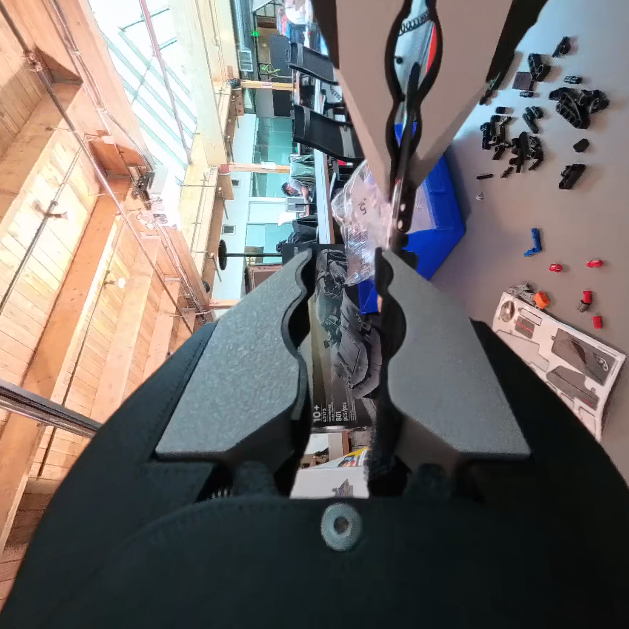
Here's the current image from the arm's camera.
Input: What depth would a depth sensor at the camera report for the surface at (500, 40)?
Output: 4 inches
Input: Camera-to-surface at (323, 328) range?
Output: 27 inches
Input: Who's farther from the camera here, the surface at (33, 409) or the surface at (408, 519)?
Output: the surface at (33, 409)
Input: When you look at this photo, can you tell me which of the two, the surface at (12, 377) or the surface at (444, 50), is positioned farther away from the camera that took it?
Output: the surface at (12, 377)
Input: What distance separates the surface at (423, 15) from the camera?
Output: 22 inches
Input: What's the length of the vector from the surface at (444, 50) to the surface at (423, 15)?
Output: 25 inches
